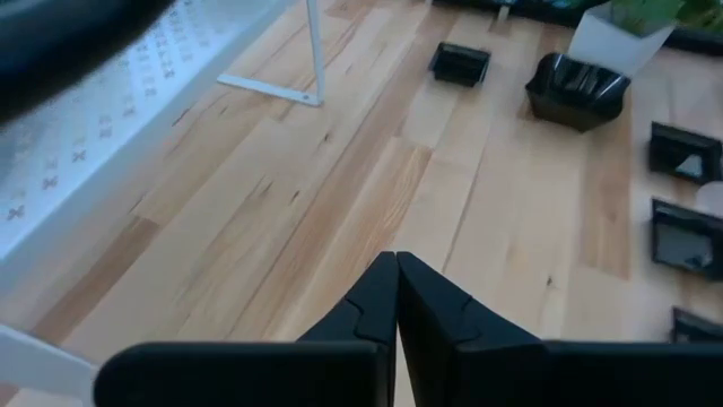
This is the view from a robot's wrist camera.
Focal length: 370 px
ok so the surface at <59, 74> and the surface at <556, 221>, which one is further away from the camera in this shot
surface at <556, 221>
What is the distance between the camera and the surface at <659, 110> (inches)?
15.5
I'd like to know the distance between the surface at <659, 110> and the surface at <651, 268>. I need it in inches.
8.4
